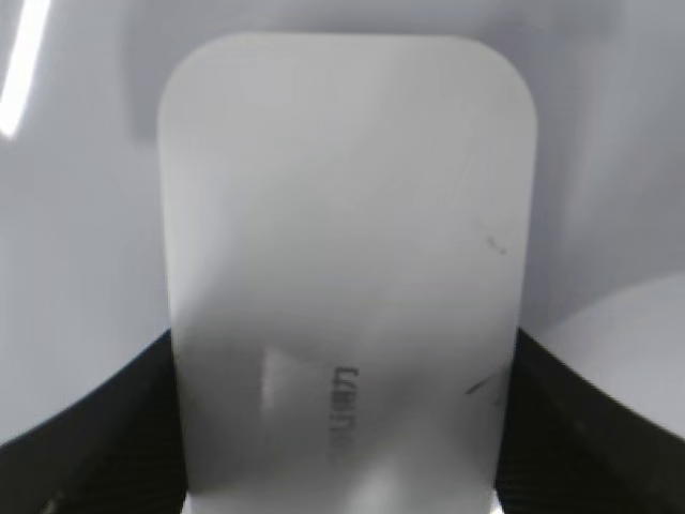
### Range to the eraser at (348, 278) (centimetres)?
Approximately 8.7 cm.

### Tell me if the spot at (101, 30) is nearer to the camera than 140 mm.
yes

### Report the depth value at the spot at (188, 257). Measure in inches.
Roughly 3.5 in from the viewpoint.

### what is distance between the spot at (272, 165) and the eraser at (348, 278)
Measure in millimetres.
I'd say 22 mm.

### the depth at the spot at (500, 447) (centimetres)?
The spot at (500, 447) sits about 10.0 cm away.

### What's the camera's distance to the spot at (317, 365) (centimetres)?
About 9.1 cm.

